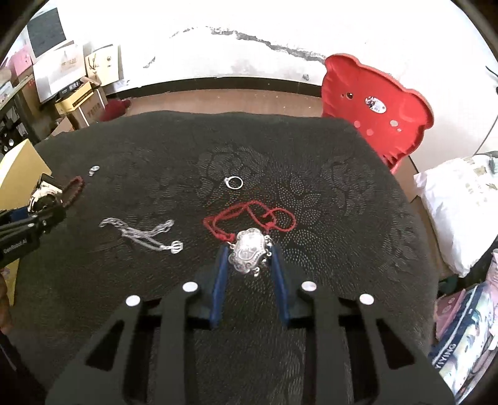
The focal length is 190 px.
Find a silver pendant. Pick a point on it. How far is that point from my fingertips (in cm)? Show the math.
Where the fingertips would meet: pixel (251, 256), depth ≈ 12.9 cm
Silver pendant: pixel (251, 248), depth ≈ 12.2 cm
Forward = object depth - fingertip depth = 12.2 - 12.9 = -0.7 cm
Right of the fingertips ≈ 0.0 cm
Down from the fingertips ≈ -0.8 cm
Distance = √(forward² + right² + down²) = √((-0.7)² + 0.0² + (-0.8)²) = 1.1 cm
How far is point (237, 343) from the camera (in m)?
0.136
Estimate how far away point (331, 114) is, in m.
0.529
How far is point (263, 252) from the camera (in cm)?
12.1
